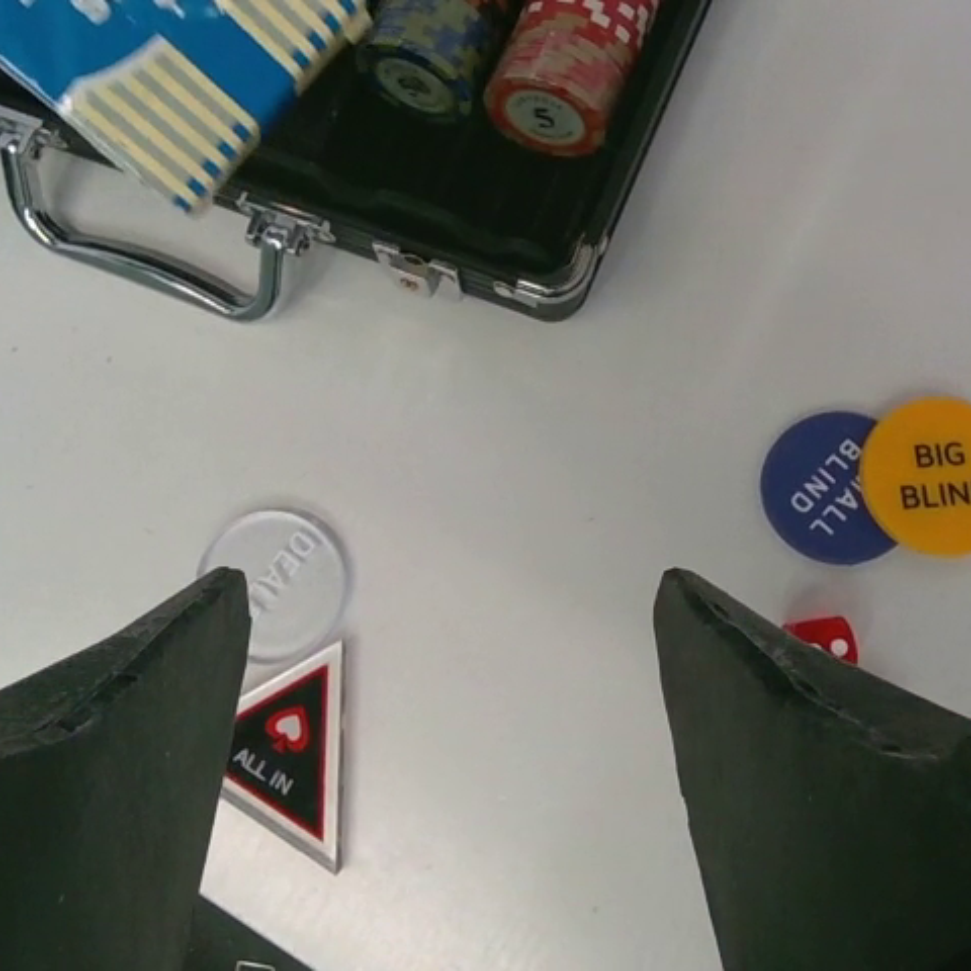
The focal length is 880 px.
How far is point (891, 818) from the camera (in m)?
0.070
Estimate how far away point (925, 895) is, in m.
0.064
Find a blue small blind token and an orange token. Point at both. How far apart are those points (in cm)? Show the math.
Blue small blind token: at (810, 476), depth ~ 27.0 cm
Orange token: at (939, 464), depth ~ 26.2 cm
Offset in the image plane ~ 3.6 cm
Depth offset = 27.0 - 26.2 = 0.8 cm
Total distance = sqrt(offset in the image plane**2 + depth offset**2) = sqrt(3.6**2 + 0.8**2) = 3.7 cm
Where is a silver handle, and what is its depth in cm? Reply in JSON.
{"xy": [280, 233], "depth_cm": 27.5}
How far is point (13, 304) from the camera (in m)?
0.318
